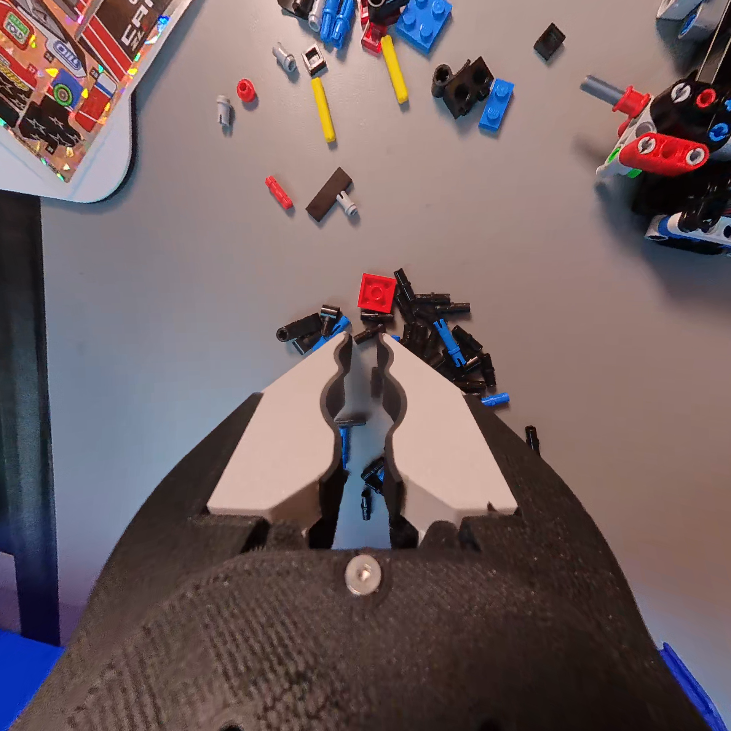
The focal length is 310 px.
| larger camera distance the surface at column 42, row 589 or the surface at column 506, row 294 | the surface at column 42, row 589 |
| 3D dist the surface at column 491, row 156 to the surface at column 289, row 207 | 3.6 inches |
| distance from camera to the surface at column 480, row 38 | 4.8 inches |
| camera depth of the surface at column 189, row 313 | 6.5 inches |
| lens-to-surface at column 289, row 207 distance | 5.7 inches |
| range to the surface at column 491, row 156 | 5.2 inches |
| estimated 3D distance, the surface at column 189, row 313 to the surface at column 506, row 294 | 6.4 inches |
